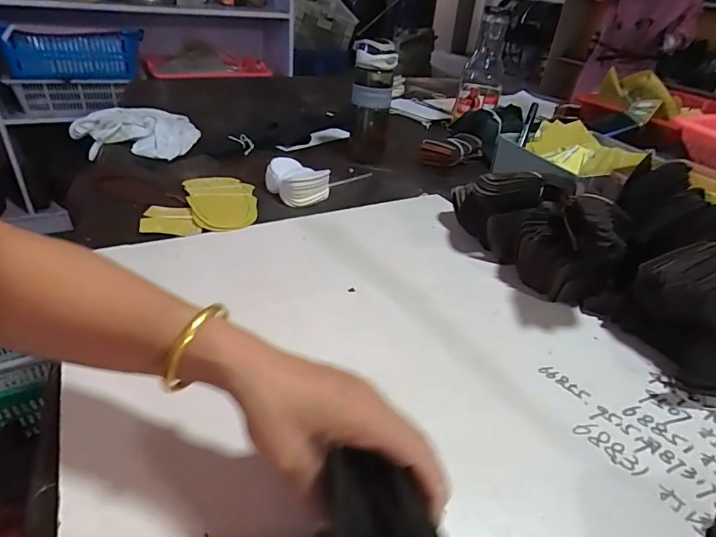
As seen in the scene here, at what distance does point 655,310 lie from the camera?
0.492 metres

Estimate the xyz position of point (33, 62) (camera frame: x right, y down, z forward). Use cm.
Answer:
(-126.3, -80.2, 174.6)

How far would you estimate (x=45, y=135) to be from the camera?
1834mm

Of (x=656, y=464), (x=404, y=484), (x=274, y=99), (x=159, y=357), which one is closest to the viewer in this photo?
(x=404, y=484)

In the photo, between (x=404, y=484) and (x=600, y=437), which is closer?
(x=404, y=484)

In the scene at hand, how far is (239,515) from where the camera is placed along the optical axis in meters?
0.316

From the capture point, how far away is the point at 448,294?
0.558 metres

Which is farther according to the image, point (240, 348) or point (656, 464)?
point (656, 464)

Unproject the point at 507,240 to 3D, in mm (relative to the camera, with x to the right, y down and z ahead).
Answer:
(207, -39, 620)

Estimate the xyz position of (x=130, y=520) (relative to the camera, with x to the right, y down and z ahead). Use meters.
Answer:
(-0.158, 0.175, 0.312)

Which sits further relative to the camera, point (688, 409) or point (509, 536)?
point (688, 409)

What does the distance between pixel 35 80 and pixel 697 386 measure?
225.7 cm

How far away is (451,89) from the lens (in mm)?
1598

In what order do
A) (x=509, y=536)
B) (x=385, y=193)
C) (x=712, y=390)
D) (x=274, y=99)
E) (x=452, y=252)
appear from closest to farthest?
(x=509, y=536) → (x=712, y=390) → (x=452, y=252) → (x=385, y=193) → (x=274, y=99)

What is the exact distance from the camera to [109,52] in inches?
70.83

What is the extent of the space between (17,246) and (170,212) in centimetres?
38.8

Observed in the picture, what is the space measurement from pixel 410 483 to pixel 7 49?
86.73 inches

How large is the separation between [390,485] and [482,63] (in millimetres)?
1214

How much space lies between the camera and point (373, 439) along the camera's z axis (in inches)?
10.04

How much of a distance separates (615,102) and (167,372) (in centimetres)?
120.5

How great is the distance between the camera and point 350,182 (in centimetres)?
84.7

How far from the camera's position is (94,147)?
93.3cm

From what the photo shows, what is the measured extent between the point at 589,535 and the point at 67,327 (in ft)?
1.284
